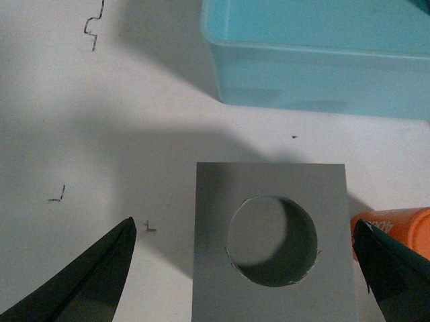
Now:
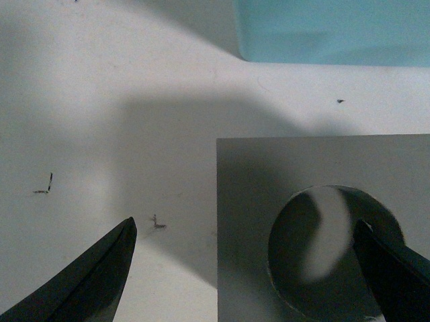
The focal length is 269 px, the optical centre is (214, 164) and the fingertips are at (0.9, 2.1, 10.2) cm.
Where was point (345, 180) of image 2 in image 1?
[281, 192]
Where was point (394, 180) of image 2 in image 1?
[312, 193]
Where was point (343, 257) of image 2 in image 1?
[280, 245]
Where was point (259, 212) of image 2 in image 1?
[223, 212]
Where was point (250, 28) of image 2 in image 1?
[224, 83]
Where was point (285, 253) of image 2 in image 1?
[241, 242]
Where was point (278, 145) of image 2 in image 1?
[239, 168]
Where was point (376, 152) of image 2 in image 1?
[302, 174]
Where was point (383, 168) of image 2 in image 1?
[306, 185]
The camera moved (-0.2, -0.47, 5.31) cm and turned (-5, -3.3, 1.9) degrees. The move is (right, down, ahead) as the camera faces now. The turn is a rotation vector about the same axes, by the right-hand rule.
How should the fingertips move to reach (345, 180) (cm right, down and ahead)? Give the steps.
Match in image 1: (281, 192)
Lens distortion: small
With the camera's turn undone = (281, 192) rotated by (5, 3.3, -1.9) degrees = (298, 166)
Parallax in x = 298 - 345 = -47 px
Pixels from centre = 298 - 214 = 84 px
Depth = (focal length · move right - pixels from centre · move ahead) / parallax = (269 · (-0.2) - 84 · 5.31) / (-47) = (-53.8 - 446.04) / (-47) = -499.84 / (-47) = 10.6 cm
Right of the camera = (x - centre x) · depth / focal length = (345 - 214) · 10.6 / 269 = 5.2 cm
Down from the camera = (y - centre y) · depth / focal length = (180 - 164) · 10.6 / 269 = 0.6 cm
Offset = (right, down, depth) - fingertips = (5.2, 0.6, 10.6) - (0.9, 2.1, 10.2) = (4.3, -1.5, 0.4) cm
Between the fingers? maybe
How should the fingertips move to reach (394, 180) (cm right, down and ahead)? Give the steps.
Match in image 1: (312, 193)
Lens distortion: small
With the camera's turn undone = (312, 193) rotated by (5, 3.3, -1.9) degrees = (330, 166)
Parallax in x = 330 - 394 = -64 px
Pixels from centre = 330 - 214 = 116 px
Depth = (focal length · move right - pixels from centre · move ahead) / parallax = (269 · (-0.2) - 116 · 5.31) / (-64) = (-53.8 - 615.96) / (-64) = -669.76 / (-64) = 10.5 cm
Right of the camera = (x - centre x) · depth / focal length = (394 - 214) · 10.5 / 269 = 7.0 cm
Down from the camera = (y - centre y) · depth / focal length = (180 - 164) · 10.5 / 269 = 0.6 cm
Offset = (right, down, depth) - fingertips = (7.0, 0.6, 10.5) - (0.9, 2.1, 10.2) = (6.1, -1.5, 0.3) cm
Between the fingers? no
